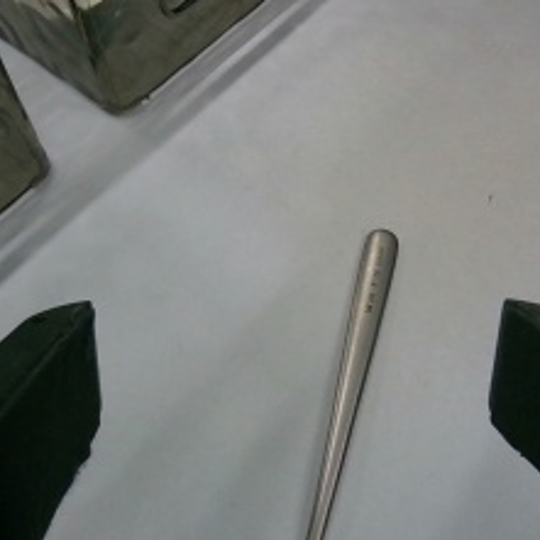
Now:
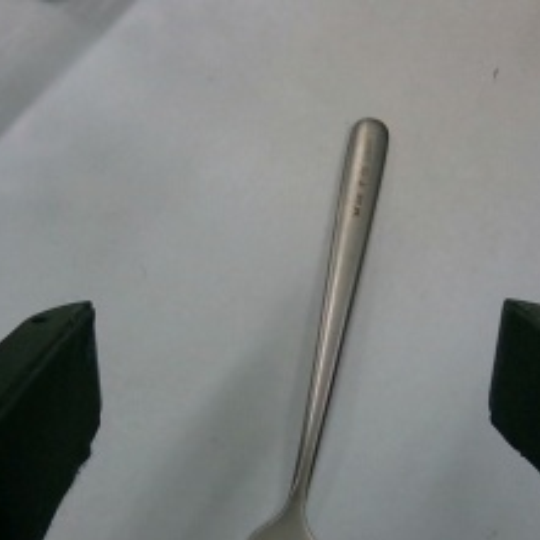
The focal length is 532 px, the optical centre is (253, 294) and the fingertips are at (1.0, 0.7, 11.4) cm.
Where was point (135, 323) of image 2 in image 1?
[169, 393]
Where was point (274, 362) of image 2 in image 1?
[291, 436]
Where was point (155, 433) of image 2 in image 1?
[180, 495]
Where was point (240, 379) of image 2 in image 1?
[260, 450]
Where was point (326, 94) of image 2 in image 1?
[345, 207]
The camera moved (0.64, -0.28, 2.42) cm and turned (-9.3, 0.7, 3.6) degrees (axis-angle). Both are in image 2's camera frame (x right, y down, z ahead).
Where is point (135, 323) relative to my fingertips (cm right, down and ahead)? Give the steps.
Same point in image 1: (169, 393)
Lens distortion: small
Without the rotation = (169, 393) rotated by (9.3, -0.7, -3.6) degrees = (167, 311)
Parallax in x = 167 - 135 = 32 px
Pixels from centre = 167 - 253 = -86 px
Depth = (focal length * move right - pixels from centre * move ahead) / parallax = (532 * 0.64 - (-86) * 2.42) / 32 = (340.48 - (-208.12)) / 32 = 548.6 / 32 = 17.1 cm
Right of the camera = (x - centre x) * depth / focal length = (135 - 253) * 17.1 / 532 = -3.8 cm
Down from the camera = (y - centre y) * depth / focal length = (323 - 294) * 17.1 / 532 = 0.9 cm
From the fingertips = (right, down, depth) - fingertips = (-3.8, 0.9, 17.1) - (1.0, 0.7, 11.4) = (-4.8, 0.2, 5.7) cm
Is that point where the fingertips would close? no
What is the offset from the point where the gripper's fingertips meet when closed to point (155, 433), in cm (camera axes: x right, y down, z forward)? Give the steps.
Same point in image 1: (180, 495)
Lens distortion: small
Without the rotation = (180, 495) rotated by (9.3, -0.7, -3.6) degrees = (186, 406)
Parallax in x = 186 - 155 = 31 px
Pixels from centre = 186 - 253 = -67 px
Depth = (focal length * move right - pixels from centre * move ahead) / parallax = (532 * 0.64 - (-67) * 2.42) / 31 = (340.48 - (-162.14)) / 31 = 502.62 / 31 = 16.2 cm
Right of the camera = (x - centre x) * depth / focal length = (155 - 253) * 16.2 / 532 = -3.0 cm
Down from the camera = (y - centre y) * depth / focal length = (433 - 294) * 16.2 / 532 = 4.2 cm
From the fingertips = (right, down, depth) - fingertips = (-3.0, 4.2, 16.2) - (1.0, 0.7, 11.4) = (-4.0, 3.5, 4.8) cm
Is that point where the fingertips would close? no
